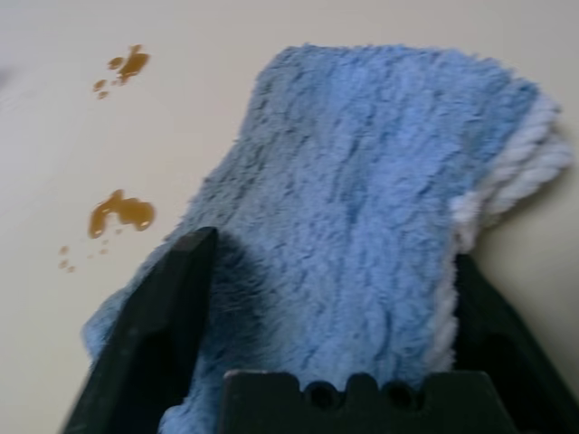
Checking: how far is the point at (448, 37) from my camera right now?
about 15.1cm
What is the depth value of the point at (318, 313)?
about 10.1cm
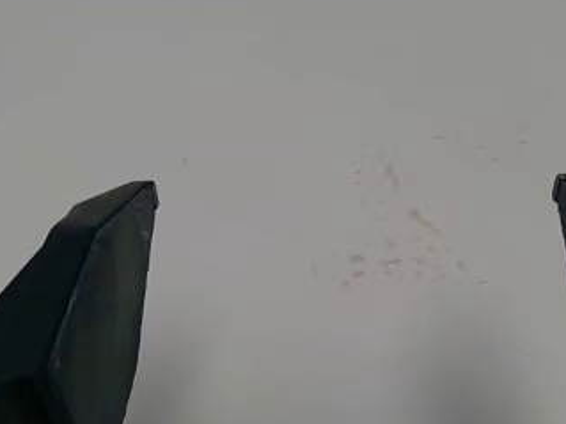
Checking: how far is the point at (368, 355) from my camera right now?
about 18.5cm
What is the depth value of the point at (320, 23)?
about 28.2cm
